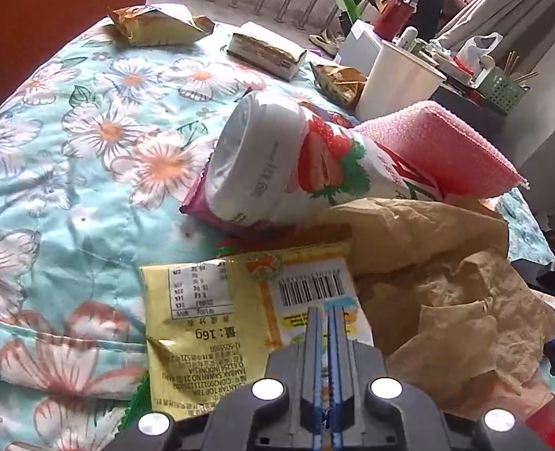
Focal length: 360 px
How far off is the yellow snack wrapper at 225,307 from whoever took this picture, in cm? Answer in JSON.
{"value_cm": 13.7}
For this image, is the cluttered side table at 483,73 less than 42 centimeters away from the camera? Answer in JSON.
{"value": false}
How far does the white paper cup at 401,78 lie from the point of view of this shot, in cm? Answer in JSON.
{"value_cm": 30.1}
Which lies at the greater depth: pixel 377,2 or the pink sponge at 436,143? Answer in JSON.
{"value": "pixel 377,2"}
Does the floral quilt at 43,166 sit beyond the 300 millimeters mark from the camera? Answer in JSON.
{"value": false}
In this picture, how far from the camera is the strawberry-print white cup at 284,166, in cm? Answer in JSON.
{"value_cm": 14.5}
